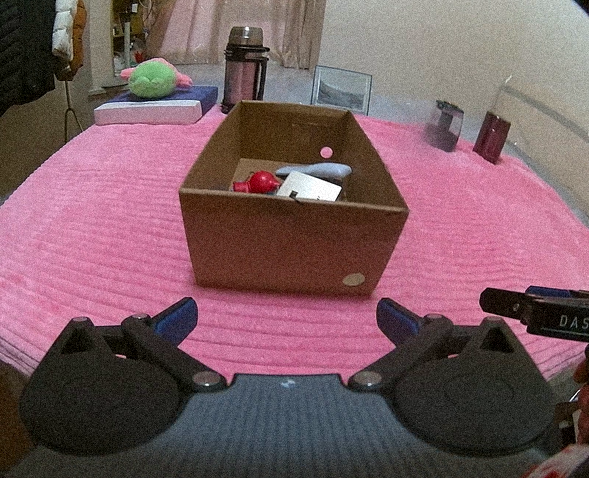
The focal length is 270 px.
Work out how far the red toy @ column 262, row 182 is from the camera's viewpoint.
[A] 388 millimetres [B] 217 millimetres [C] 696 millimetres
A
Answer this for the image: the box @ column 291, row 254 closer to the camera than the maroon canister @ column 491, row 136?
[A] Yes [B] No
A
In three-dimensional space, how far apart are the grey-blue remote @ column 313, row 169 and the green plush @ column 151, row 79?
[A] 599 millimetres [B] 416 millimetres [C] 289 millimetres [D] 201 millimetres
A
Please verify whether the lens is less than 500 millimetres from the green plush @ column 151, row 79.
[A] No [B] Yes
A
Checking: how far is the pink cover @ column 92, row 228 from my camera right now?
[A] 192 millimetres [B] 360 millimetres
B
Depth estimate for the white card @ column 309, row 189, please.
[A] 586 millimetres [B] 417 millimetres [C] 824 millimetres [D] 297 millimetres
B
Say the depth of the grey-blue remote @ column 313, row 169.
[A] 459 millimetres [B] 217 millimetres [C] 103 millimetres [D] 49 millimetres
A
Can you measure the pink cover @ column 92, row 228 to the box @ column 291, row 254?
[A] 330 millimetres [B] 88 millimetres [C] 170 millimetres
A
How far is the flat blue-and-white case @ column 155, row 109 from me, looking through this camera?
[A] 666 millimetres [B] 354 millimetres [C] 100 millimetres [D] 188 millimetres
A
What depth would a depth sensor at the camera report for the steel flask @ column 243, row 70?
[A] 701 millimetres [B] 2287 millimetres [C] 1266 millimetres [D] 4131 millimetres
A
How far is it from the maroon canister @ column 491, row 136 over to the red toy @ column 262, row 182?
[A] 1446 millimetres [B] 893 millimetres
B
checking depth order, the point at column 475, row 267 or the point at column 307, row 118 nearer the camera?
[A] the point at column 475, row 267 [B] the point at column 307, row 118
A
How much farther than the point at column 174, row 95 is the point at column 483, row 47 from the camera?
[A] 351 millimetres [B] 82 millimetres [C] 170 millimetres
A
